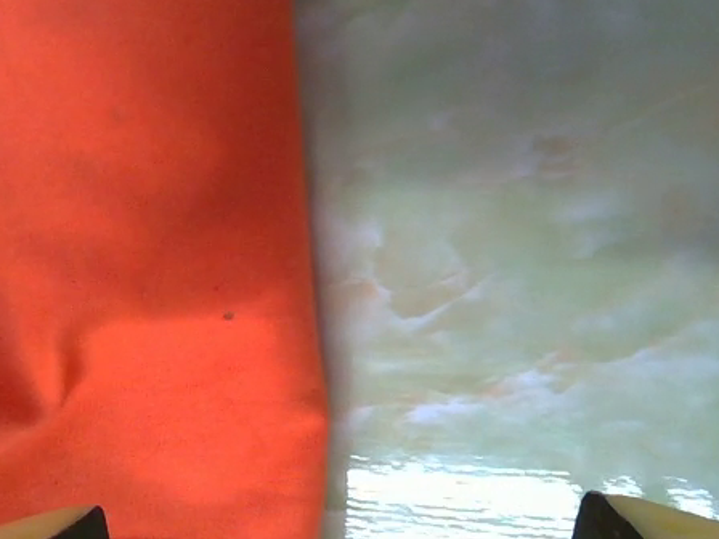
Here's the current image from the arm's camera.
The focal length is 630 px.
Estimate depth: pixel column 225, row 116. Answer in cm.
14.8 centimetres
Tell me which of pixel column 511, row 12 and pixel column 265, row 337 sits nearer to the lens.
pixel column 511, row 12
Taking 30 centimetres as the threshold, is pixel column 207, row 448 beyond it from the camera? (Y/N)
N
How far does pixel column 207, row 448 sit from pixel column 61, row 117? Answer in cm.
9.4 centimetres
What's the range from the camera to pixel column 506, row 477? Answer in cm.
15.4 centimetres
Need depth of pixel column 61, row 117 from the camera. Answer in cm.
15.3 centimetres
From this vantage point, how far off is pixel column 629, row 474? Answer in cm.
14.7 centimetres
